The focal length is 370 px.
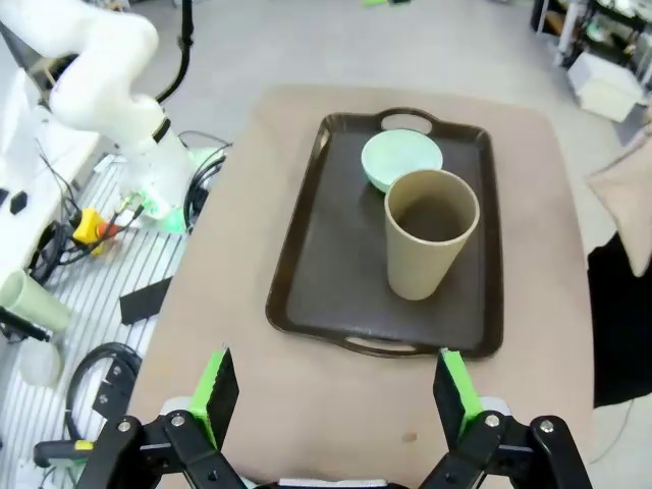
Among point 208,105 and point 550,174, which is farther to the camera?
point 208,105

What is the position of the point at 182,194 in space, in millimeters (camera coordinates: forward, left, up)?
(725, 304, 128)

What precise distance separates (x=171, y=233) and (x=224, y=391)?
0.683 meters

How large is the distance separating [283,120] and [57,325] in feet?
2.029

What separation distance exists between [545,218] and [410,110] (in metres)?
0.285

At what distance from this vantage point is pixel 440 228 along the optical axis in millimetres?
413

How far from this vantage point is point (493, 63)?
7.058ft

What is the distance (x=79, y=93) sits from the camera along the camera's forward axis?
40.9 cm

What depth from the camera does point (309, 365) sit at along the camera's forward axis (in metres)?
0.430

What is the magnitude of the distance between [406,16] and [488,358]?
302.1 cm

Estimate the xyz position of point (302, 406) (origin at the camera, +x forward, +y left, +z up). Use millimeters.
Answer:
(404, 31, -176)

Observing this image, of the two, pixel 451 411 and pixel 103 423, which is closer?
pixel 451 411

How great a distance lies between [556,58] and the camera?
2149 millimetres

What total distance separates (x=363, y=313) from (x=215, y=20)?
343.0cm

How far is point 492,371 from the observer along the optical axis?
0.402m

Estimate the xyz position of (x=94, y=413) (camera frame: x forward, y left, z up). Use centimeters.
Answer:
(54.4, 43.4, -29.2)

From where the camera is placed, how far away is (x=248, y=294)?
0.483m

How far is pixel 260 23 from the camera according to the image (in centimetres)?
266.0

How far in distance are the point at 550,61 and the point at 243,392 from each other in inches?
117.79

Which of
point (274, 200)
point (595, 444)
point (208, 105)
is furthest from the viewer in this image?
point (208, 105)

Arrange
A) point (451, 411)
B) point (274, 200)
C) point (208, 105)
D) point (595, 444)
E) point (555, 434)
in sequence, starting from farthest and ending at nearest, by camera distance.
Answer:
point (208, 105) → point (595, 444) → point (274, 200) → point (451, 411) → point (555, 434)

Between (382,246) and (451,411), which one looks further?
(382,246)

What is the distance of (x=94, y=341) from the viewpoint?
0.617 m
